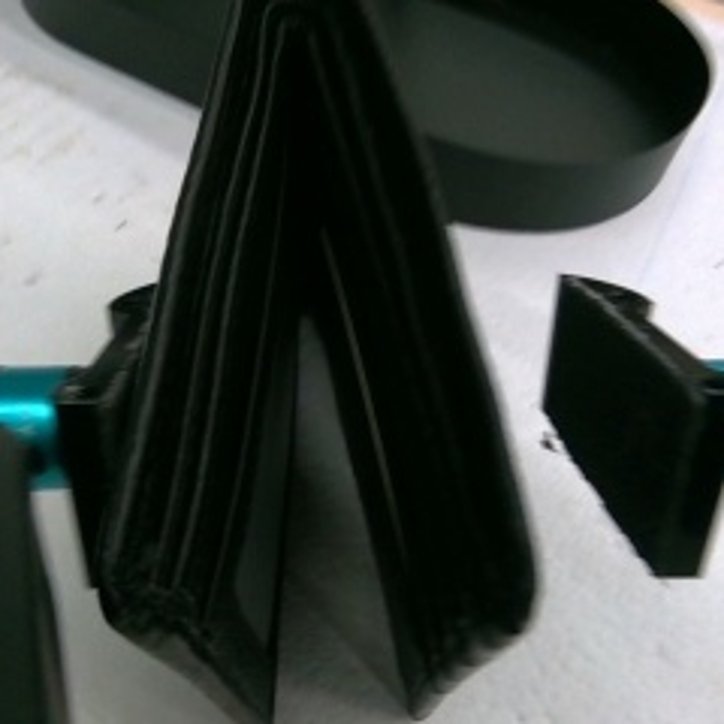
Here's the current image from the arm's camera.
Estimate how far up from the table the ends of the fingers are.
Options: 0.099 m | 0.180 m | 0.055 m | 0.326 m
0.055 m
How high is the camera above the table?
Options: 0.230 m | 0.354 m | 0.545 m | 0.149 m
0.149 m
